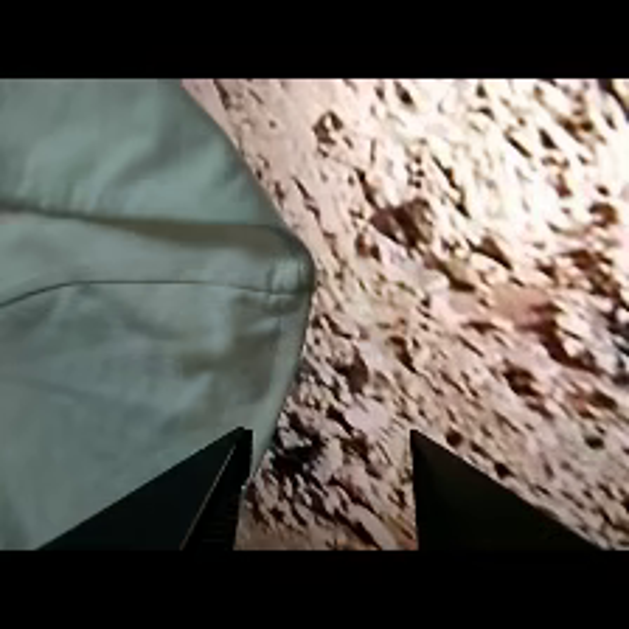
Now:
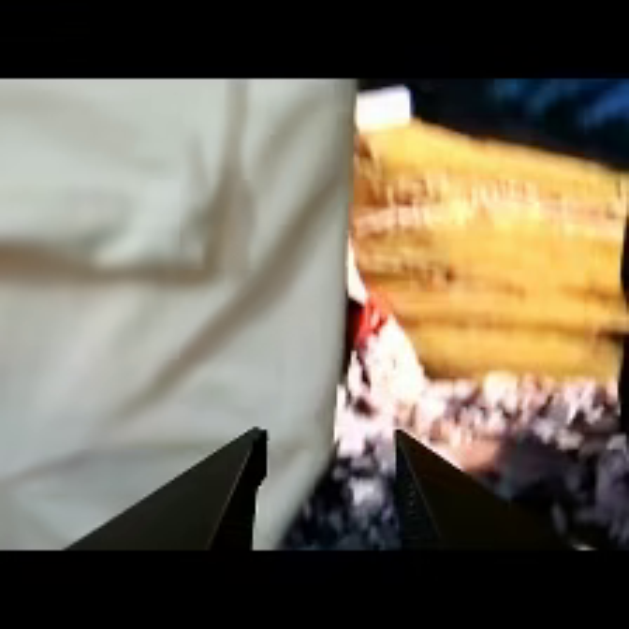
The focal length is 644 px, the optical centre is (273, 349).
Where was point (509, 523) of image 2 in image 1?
on the gripper
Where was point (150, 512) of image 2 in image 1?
on the gripper
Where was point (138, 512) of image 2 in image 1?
on the gripper
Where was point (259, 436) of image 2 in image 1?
on the gripper
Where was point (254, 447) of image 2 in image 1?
on the gripper
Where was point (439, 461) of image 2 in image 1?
on the gripper
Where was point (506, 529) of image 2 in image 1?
on the gripper
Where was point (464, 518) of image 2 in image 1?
on the gripper
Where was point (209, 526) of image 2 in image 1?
on the gripper
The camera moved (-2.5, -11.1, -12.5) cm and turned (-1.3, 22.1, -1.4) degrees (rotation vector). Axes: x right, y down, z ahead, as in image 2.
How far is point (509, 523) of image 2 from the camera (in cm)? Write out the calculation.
In image 1: it moves with the camera, so can't triangulate
Estimated depth ≈ 11.1 cm
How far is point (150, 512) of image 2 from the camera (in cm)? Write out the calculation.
In image 1: it moves with the camera, so can't triangulate
Estimated depth ≈ 11.5 cm
